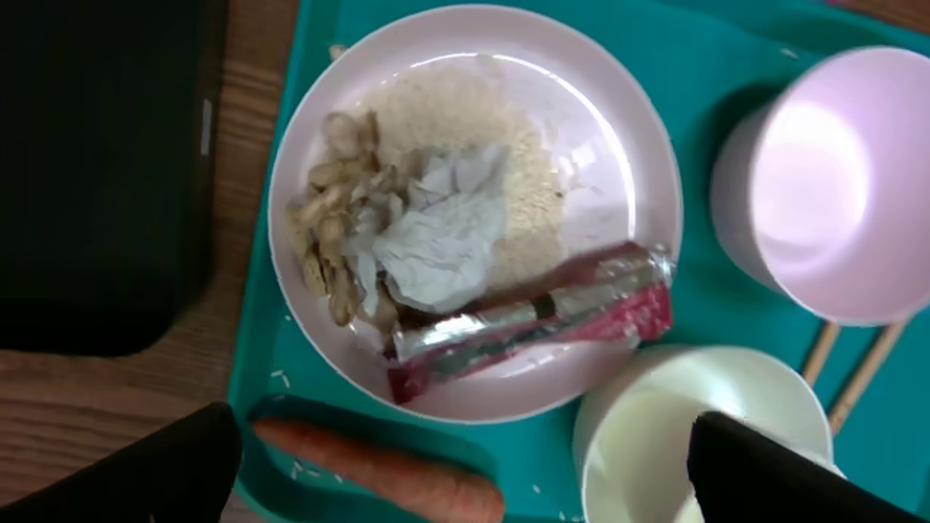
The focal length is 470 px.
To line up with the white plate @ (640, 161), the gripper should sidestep right.
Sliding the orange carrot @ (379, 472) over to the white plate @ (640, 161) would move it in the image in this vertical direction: up.
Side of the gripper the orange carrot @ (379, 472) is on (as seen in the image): left
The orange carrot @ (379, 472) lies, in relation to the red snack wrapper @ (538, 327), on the left side of it in the image.
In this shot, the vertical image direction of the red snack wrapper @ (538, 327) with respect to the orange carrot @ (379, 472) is up.
